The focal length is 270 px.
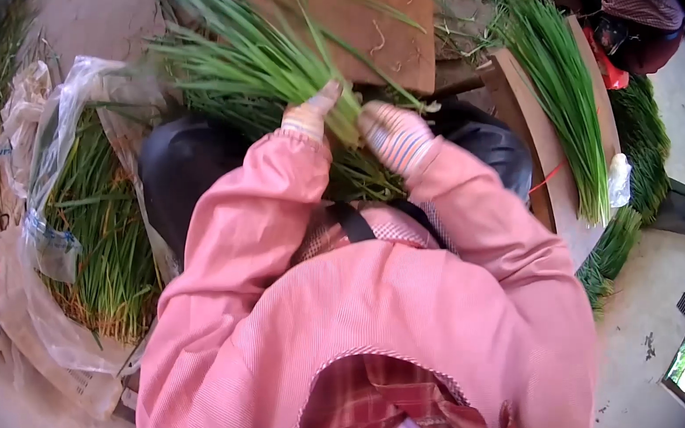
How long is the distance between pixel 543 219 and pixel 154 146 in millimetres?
731

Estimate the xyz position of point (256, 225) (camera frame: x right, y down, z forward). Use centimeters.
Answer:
(-9.0, 1.2, 27.3)

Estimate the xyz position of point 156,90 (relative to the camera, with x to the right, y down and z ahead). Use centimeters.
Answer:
(-36.5, -25.3, 40.1)

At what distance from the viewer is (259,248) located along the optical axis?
10.71 inches

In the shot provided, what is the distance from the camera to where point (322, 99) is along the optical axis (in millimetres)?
293

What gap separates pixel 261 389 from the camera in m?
0.135

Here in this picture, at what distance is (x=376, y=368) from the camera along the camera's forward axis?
0.162 metres

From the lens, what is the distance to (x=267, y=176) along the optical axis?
27.5cm

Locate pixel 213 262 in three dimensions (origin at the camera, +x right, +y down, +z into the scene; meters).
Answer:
(-0.128, 0.048, 0.244)

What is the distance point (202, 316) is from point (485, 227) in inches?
12.11

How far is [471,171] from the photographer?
0.916 feet

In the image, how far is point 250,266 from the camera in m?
0.258

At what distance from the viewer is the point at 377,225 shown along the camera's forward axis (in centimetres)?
33.8

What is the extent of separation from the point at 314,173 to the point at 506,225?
0.724 ft

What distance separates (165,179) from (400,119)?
0.279 m

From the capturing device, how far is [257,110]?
1.680ft

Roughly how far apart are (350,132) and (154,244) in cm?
42.0
